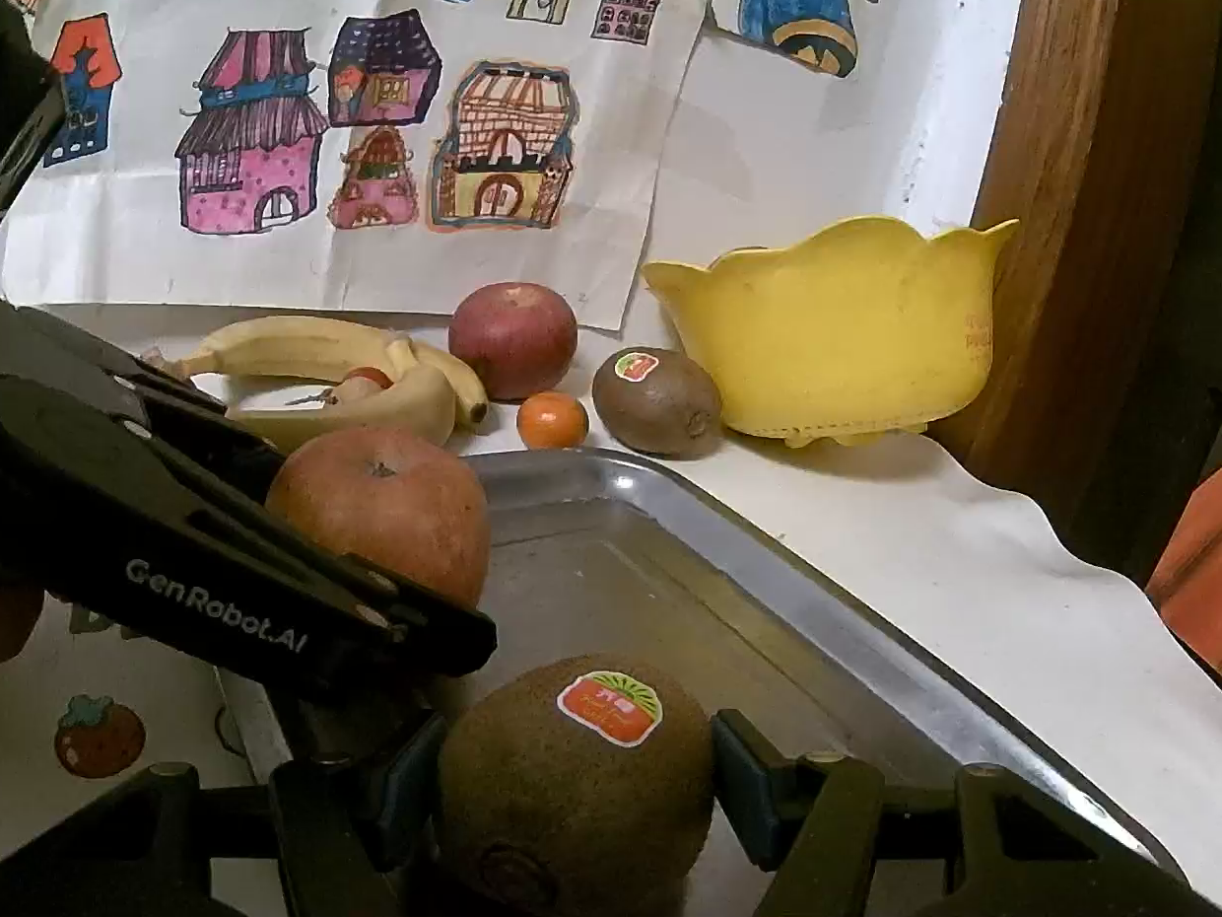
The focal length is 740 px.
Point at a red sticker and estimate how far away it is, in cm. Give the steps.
Position in the image: (611, 711)
Endpoints: (573, 681), (654, 728)
Apparent size = √((654 - 573)² + (728 - 681)²) = 94 px
Real size ≈ 1.7 cm
Distance = focal length · real size / apparent size = 740 · 1.7 / 94 = 13.4 cm
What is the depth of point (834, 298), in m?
0.303
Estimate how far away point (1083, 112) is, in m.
0.338
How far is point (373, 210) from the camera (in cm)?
35.7
